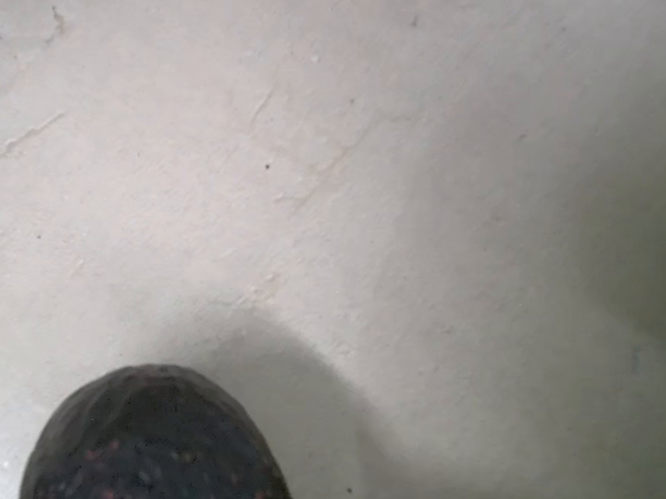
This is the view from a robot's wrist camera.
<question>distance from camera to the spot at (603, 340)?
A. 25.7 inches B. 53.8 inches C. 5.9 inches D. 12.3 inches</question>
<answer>C</answer>
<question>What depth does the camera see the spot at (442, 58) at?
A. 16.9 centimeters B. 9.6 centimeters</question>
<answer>A</answer>
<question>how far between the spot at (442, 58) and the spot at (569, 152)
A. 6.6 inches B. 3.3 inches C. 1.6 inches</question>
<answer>C</answer>
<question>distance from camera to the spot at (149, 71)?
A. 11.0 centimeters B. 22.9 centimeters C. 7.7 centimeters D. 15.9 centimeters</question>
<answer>D</answer>
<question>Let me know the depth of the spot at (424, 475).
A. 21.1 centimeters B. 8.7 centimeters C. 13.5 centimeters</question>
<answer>C</answer>
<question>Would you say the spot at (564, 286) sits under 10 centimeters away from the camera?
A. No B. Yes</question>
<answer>A</answer>
